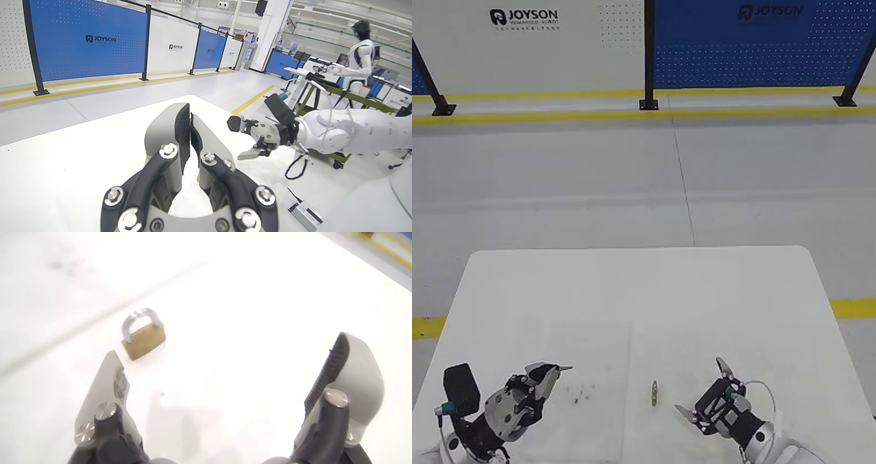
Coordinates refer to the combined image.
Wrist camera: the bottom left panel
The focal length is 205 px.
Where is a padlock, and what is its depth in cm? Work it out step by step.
Location: (144, 334)
Opposite edges: (122, 343), (161, 320)
Size in pixels = √((161 - 122)² + (343 - 320)²) = 45 px
Actual size ≈ 4.4 cm
Distance from the camera = focal length · actual size / size in pixels = 205 · 4.4 / 45 = 20.0 cm
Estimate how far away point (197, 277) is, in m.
0.300
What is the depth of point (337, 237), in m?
1.511
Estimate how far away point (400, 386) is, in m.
0.265
